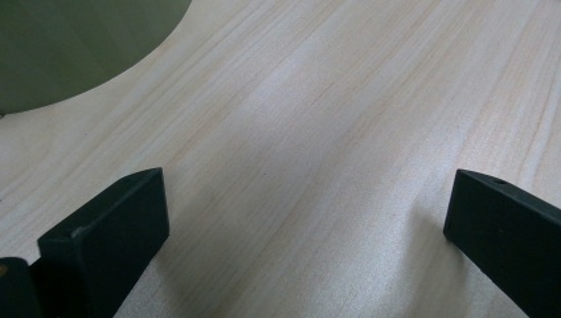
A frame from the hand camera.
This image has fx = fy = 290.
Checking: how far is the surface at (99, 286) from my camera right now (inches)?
2.3 in

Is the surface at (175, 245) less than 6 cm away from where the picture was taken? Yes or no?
no

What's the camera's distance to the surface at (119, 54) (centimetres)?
12.2 cm

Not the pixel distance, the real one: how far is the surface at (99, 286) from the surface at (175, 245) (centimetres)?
3.9 cm

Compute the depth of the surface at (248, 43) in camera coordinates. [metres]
0.138 m

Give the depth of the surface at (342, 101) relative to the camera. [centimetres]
12.3 cm

